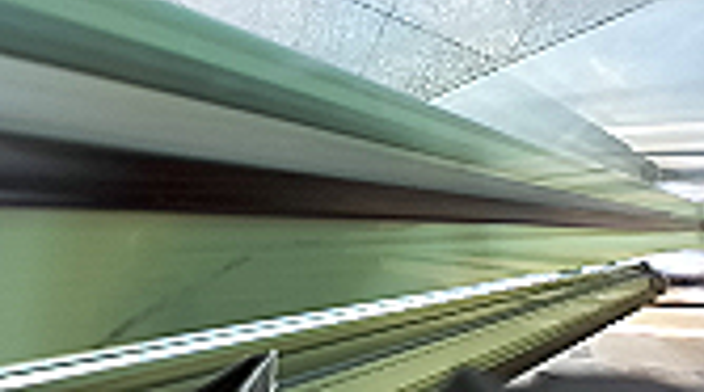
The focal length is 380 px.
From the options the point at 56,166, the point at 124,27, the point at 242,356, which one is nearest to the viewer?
the point at 56,166

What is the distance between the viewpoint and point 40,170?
0.431 feet

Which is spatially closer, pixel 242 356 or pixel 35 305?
pixel 35 305

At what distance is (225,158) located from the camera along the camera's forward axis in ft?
0.583

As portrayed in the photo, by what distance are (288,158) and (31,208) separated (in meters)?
0.106

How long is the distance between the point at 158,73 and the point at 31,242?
0.085 m

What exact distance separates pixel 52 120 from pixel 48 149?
0.014m

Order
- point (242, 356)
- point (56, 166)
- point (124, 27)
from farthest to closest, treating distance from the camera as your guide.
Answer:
point (242, 356)
point (124, 27)
point (56, 166)

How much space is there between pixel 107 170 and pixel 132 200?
1.4 cm

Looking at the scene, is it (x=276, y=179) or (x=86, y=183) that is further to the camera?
(x=276, y=179)

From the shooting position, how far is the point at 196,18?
17.8cm

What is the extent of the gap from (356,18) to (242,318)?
3.441ft

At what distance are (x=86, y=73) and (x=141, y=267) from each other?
0.268ft

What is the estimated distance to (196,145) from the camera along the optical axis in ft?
0.566

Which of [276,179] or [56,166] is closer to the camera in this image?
[56,166]

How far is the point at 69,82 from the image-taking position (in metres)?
0.150

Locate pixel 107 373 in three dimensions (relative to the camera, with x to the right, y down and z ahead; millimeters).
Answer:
(-108, 78, 169)

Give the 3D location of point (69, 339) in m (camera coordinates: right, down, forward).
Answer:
(-0.106, 0.054, 0.144)

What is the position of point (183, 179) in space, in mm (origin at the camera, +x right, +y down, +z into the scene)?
(-72, -7, 163)

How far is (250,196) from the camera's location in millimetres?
180

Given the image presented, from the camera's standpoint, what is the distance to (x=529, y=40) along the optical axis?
1.039 m

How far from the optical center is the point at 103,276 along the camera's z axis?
148 mm

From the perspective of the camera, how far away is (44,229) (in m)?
0.133
